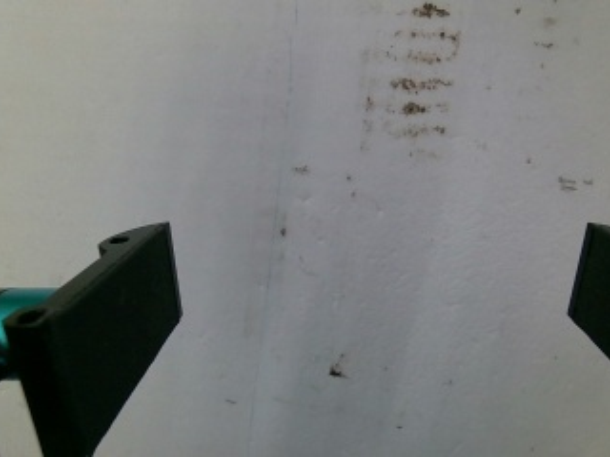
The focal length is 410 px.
**Question:** What's the distance from my viewpoint to pixel [258, 391]?
**Answer:** 21.3 centimetres.

**Question:** Please estimate how far pixel [386, 296] lies from pixel [258, 391].
**Answer:** 8.2 centimetres.

**Question:** Is pixel [386, 296] less than 10 centimetres away from where the picture was taken?
**Answer:** Nope.

**Question:** Depth check: which is nearer the camera, pixel [467, 21] or pixel [69, 54]?
**Answer:** Pixel [467, 21].

